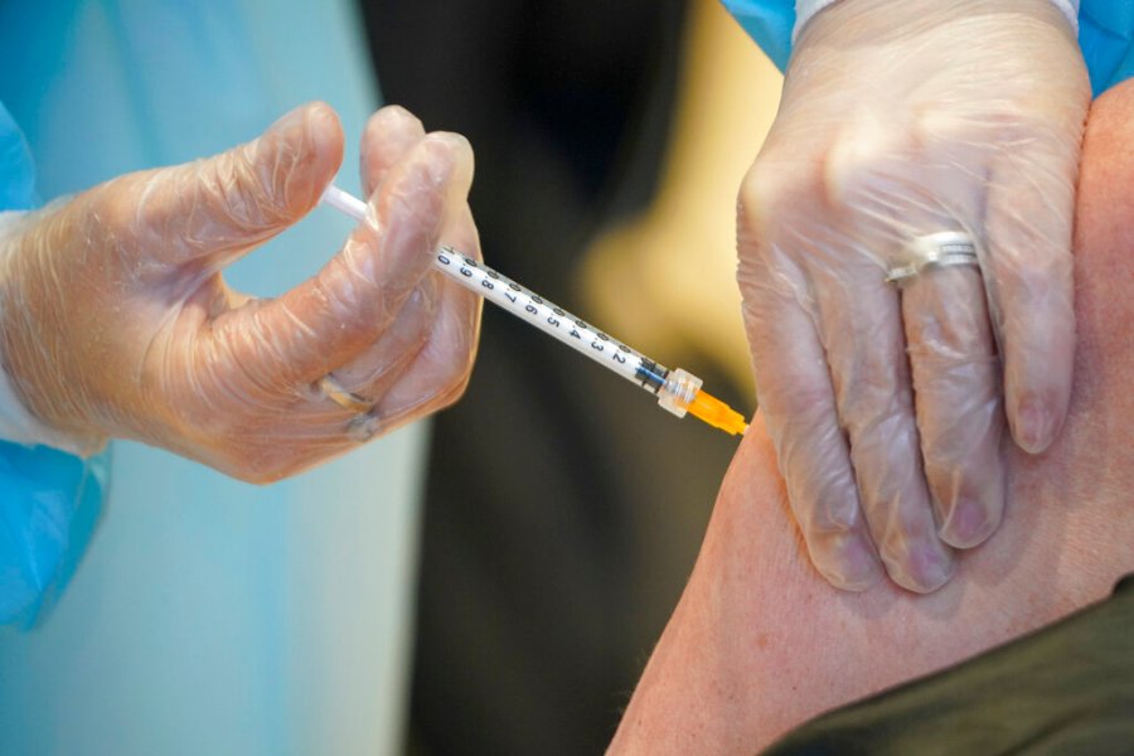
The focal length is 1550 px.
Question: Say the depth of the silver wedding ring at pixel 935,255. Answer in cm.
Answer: The silver wedding ring at pixel 935,255 sits about 34.9cm away.

